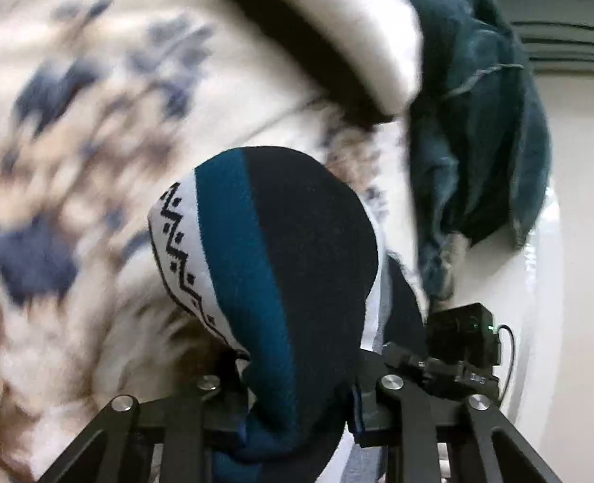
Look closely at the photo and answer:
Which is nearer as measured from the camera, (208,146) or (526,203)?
(208,146)

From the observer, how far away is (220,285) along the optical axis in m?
0.08

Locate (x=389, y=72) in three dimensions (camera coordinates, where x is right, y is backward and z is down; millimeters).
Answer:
(103, -274, -189)

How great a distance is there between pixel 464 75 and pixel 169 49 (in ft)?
1.78

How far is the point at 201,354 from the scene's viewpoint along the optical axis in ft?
0.61

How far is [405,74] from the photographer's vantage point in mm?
299

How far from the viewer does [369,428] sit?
0.215ft

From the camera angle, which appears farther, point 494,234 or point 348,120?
point 494,234

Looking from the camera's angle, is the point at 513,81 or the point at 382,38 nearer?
the point at 382,38

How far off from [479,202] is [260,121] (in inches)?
25.03

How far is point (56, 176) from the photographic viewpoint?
11.1cm

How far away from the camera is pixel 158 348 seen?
0.16 metres

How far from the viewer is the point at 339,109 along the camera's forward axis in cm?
32.9

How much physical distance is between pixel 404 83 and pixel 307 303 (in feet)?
1.09

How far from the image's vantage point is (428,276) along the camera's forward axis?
666mm

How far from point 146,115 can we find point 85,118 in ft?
0.13

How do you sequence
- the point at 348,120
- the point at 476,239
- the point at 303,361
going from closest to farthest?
the point at 303,361, the point at 348,120, the point at 476,239

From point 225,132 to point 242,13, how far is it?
125mm

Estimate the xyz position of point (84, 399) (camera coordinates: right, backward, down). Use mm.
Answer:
(-124, -116, 91)

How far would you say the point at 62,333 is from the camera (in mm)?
112

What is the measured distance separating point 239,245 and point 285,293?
18 millimetres

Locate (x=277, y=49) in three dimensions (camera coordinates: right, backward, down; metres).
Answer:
(-0.019, -0.239, -0.187)

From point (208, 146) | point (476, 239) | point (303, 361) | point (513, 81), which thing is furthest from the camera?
point (476, 239)
